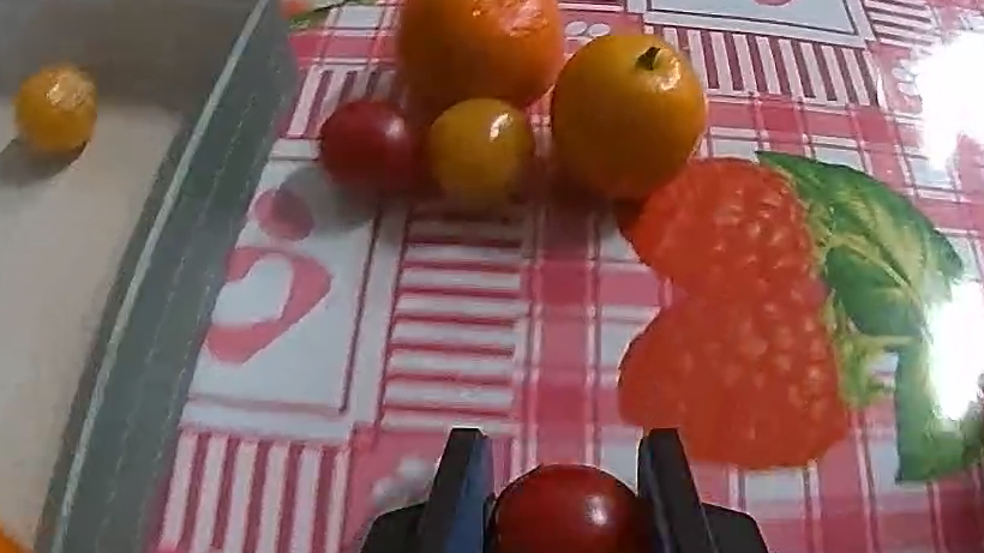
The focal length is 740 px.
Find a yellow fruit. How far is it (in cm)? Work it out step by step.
Position in the image: (481, 142)
Endpoints: (480, 98), (480, 206)
Span in pixels = 206 - 98 = 108 px
Actual span ~ 2.3 cm
Distance = focal length * actual span / span in pixels = 740 * 2.3 / 108 = 15.8 cm
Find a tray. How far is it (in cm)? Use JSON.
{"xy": [21, 396], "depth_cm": 12.7}
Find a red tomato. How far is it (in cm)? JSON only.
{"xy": [568, 527], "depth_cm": 10.6}
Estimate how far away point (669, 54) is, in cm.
14.5
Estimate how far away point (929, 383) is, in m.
0.147
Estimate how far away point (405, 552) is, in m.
0.085
